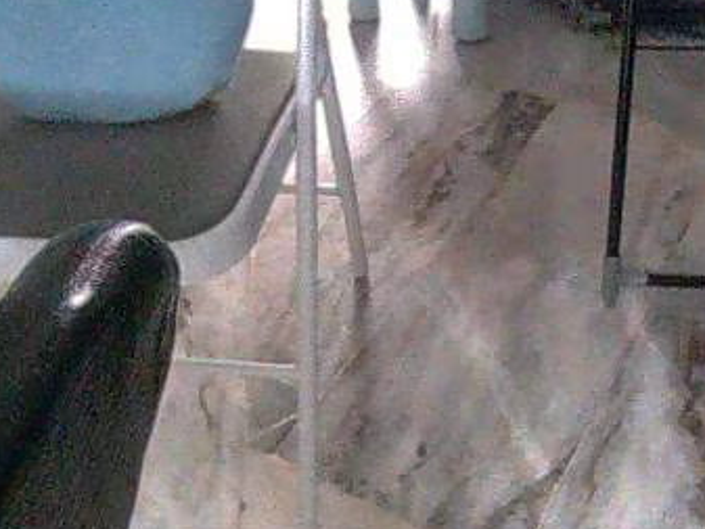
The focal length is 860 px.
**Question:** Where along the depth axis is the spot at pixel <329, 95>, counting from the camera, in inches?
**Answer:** 37 inches

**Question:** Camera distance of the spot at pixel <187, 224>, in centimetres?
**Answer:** 69 centimetres

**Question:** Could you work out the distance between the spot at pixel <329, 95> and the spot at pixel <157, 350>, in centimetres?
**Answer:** 87 centimetres

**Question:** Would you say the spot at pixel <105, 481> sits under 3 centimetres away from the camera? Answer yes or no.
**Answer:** no

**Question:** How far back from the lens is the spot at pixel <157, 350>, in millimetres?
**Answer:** 96 millimetres

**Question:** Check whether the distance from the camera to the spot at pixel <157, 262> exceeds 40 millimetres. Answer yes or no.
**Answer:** yes

